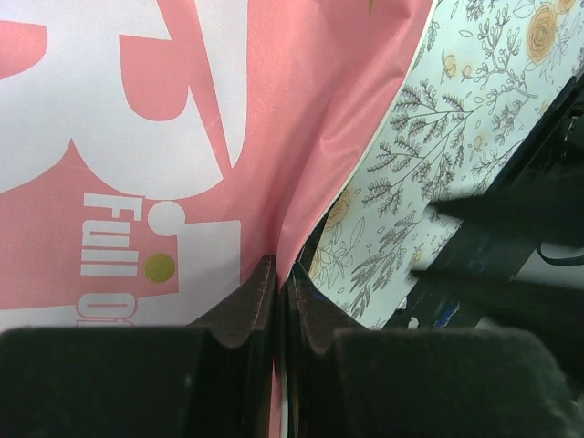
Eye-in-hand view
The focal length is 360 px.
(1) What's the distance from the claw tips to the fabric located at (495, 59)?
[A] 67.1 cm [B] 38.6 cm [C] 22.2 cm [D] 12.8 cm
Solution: C
